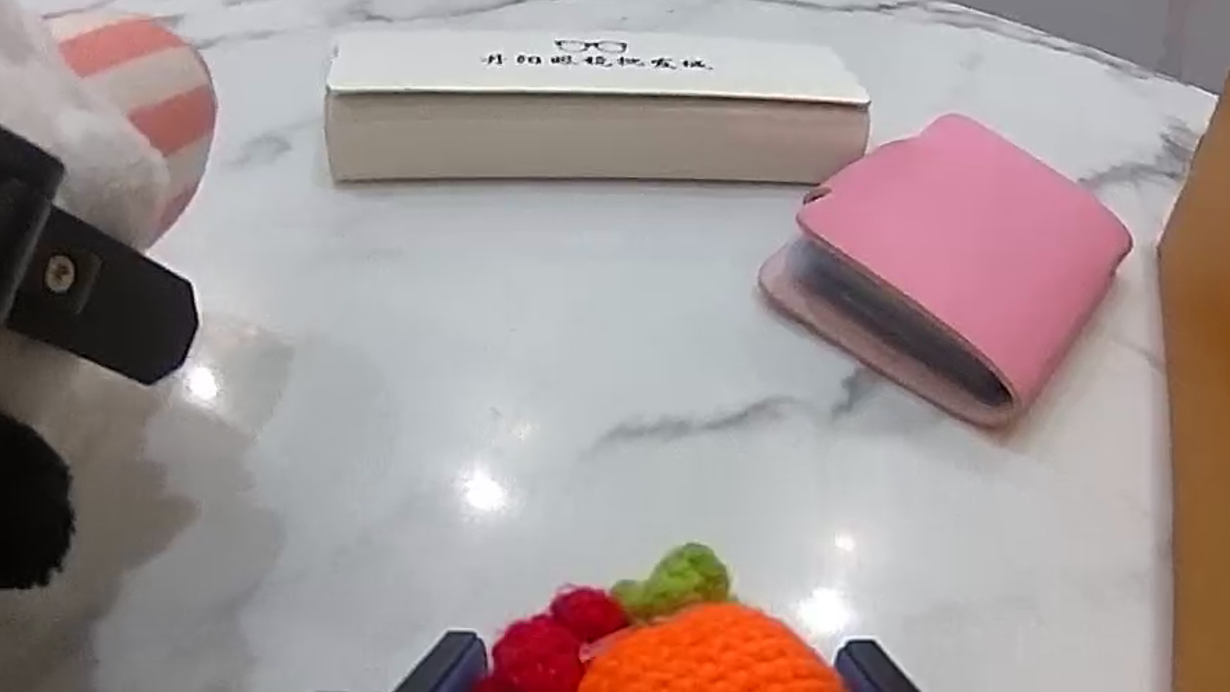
width of the pink wallet?
Options: 2.7 in | 1.6 in
=> 2.7 in
